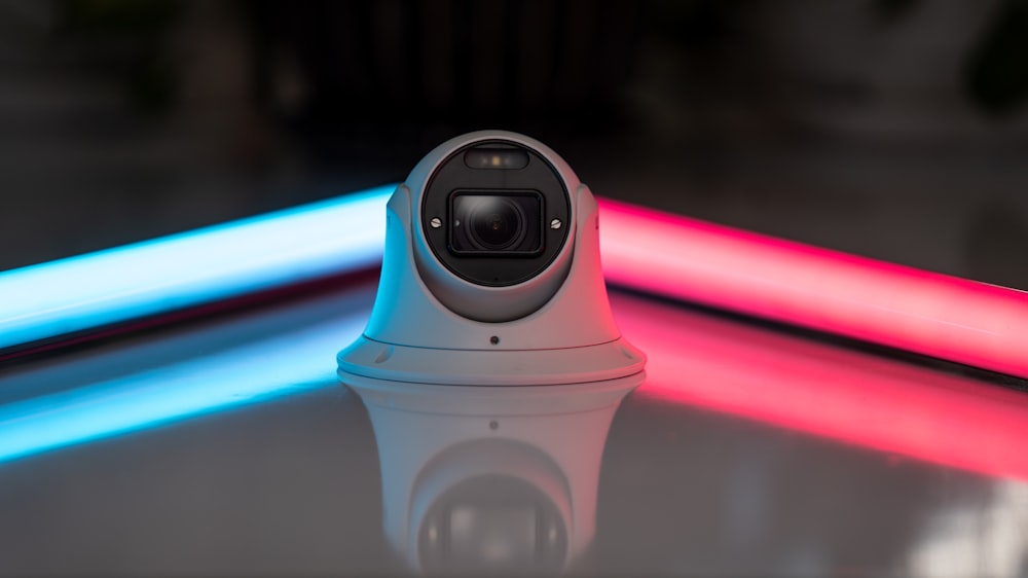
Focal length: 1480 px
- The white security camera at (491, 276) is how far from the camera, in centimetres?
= 62.6
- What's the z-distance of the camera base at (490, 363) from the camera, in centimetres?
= 61.8
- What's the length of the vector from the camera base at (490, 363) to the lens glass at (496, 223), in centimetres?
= 6.0
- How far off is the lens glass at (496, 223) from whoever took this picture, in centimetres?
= 62.9
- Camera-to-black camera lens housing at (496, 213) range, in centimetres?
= 62.9
